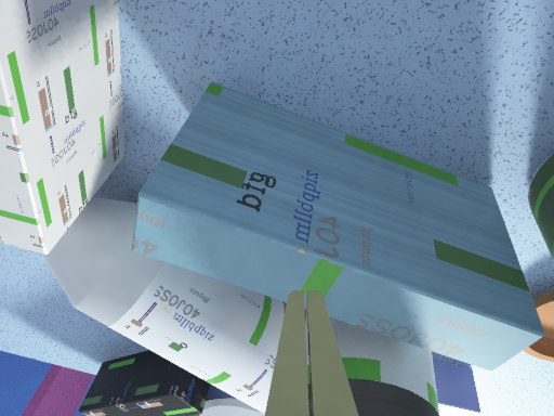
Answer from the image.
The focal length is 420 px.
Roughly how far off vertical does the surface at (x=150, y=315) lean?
63 deg
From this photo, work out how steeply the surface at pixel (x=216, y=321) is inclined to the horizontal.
53 deg
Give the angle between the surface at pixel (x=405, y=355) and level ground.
90 deg
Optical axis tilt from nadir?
42 deg
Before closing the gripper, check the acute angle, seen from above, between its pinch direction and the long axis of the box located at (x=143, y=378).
32 deg
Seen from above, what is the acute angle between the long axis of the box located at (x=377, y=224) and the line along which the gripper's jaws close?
20 deg
